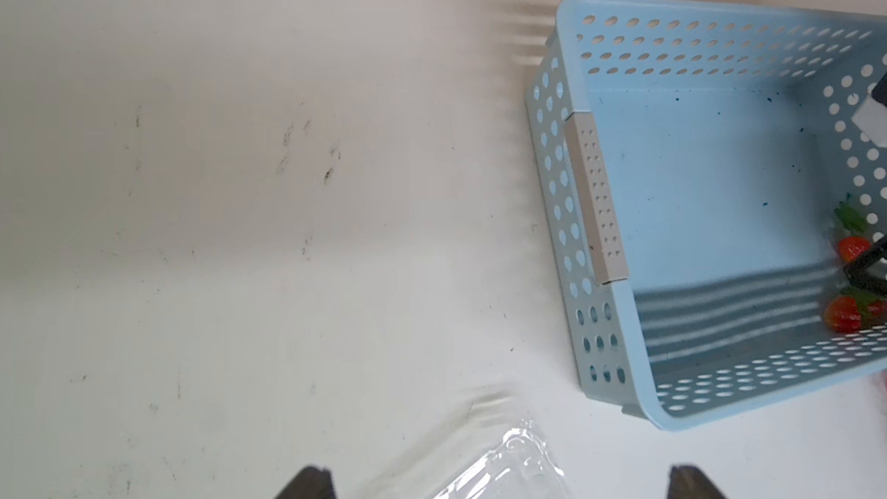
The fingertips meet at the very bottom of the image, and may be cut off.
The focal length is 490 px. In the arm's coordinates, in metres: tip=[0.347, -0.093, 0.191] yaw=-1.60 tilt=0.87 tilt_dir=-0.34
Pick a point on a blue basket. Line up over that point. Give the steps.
Blue basket: at (691, 104)
Where the gripper would land: (384, 435)
Error right in the picture: about 0.214 m
Error up in the picture: about 0.217 m
Picture right, in the arm's axes = (cos(yaw), sin(yaw)) = (cos(-1.60), sin(-1.60)) = (-0.029, -1.000)
Picture up, in the arm's axes = (-sin(yaw), cos(yaw)) = (1.000, -0.029)
Move = error right * picture right + error up * picture up = 0.214 * (-0.029, -1.000) + 0.217 * (1.000, -0.029) = (0.211, -0.220) m
Goal = tip + move = (0.347, -0.093) + (0.211, -0.220) = (0.558, -0.313) m
Length of the move = sqrt(0.211^2 + (-0.220)^2) = 0.305 m
Lined up already (within 0.02 m)? 0.305 >= 0.02, so no
